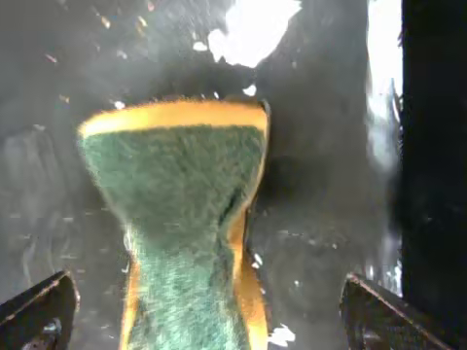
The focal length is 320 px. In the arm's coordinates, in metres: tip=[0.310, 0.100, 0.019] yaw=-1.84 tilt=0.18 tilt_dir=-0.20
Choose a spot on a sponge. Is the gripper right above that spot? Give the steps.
Sponge: pixel (174, 154)
Going straight down, the gripper lands at: (206, 289)
Gap right in the image ≈ -0.008 m
Gap up in the image ≈ 0.041 m
Image right, in the arm's axes = (cos(yaw), sin(yaw)) = (cos(-1.84), sin(-1.84)) = (-0.266, -0.964)
Image up, in the arm's axes = (-sin(yaw), cos(yaw)) = (0.964, -0.266)
Move = gap right × image right + gap up × image up = -0.008 × (-0.266, -0.964) + 0.041 × (0.964, -0.266) = (0.042, -0.003) m
Goal = tip + move = (0.310, 0.100) + (0.042, -0.003) = (0.352, 0.097) m
Distance to move = √(0.042² + (-0.003)²) = 0.042 m
Lined up (within 0.02 m)? 0.042 ≥ 0.02, so no
